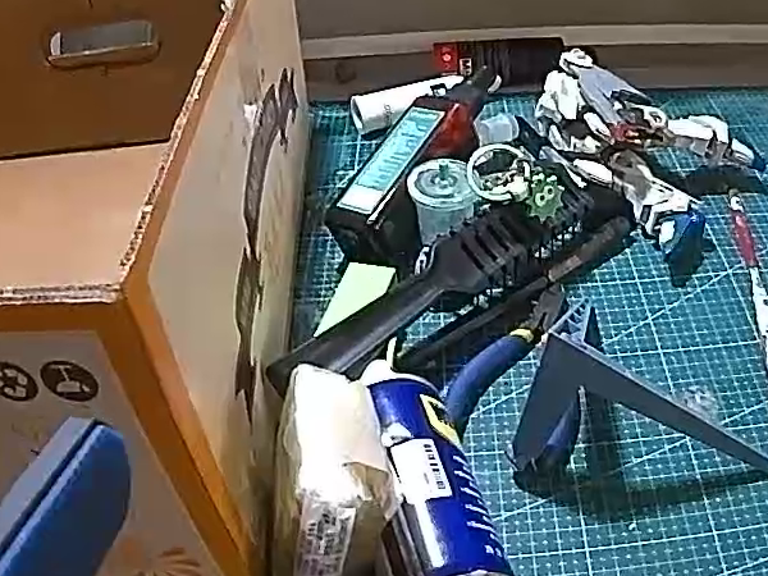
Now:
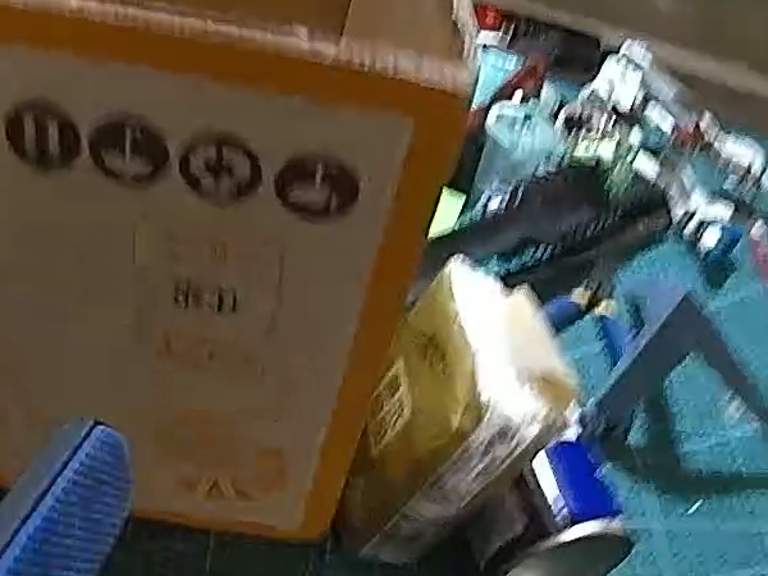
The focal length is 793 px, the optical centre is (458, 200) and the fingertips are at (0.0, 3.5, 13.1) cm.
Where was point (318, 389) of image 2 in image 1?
[172, 510]
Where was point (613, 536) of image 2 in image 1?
out of view
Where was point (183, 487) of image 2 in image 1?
out of view
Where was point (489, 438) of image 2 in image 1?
[316, 523]
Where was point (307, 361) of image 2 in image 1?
[151, 493]
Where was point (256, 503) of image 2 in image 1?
out of view
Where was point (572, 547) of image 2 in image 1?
out of view
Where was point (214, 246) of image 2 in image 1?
[39, 428]
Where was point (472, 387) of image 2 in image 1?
[296, 484]
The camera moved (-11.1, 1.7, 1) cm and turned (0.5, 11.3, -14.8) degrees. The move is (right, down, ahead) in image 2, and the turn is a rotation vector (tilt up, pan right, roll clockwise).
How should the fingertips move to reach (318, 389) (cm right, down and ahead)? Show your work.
Same point in image 1: (172, 510)
Lens distortion: too large to triangulate
Depth by eye ~ 16.9 cm
Right of the camera ~ -3.1 cm
Down from the camera ~ 4.2 cm
Offset = (right, down, depth) - fingertips = (-3.1, 4.2, 16.9) - (0.0, 3.5, 13.1) = (-3.1, 0.7, 3.8) cm
Would closing now pinch that exact spot? no
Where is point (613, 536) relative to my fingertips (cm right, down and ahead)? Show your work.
Same point in image 1: out of view, so can't triangulate
Depth by eye ~ 20.5 cm
Right of the camera ~ 4.3 cm
Down from the camera ~ 9.4 cm
Offset = (right, down, depth) - fingertips = (4.3, 9.4, 20.5) - (0.0, 3.5, 13.1) = (4.3, 5.9, 7.4) cm
Would closing now pinch that exact spot? no
